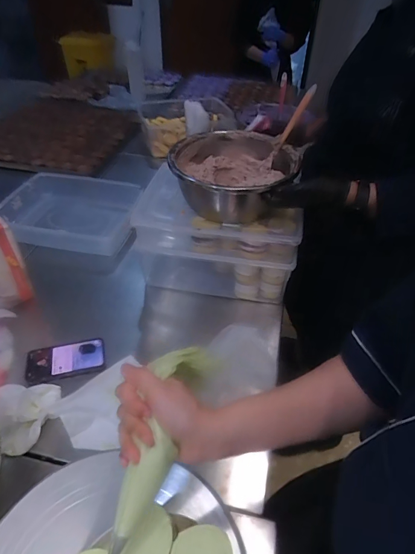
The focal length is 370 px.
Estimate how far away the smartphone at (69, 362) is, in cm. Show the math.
Opposite edges: (25, 369), (105, 355)
Physical size parallel to the image plane ≈ 16.0 cm
Apparent size = √((105 − 25)² + (369 − 355)²) = 81 px
Depth = focal length × physical size / apparent size = 370 × 16.0 / 81 = 73.1 cm
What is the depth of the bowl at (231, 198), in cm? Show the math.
Opposite edges: (167, 163), (300, 163)
Physical size parallel to the image plane ≈ 28.4 cm
Apparent size = 300 − 167 = 133 px
Depth = focal length × physical size / apparent size = 370 × 28.4 / 133 = 79.0 cm
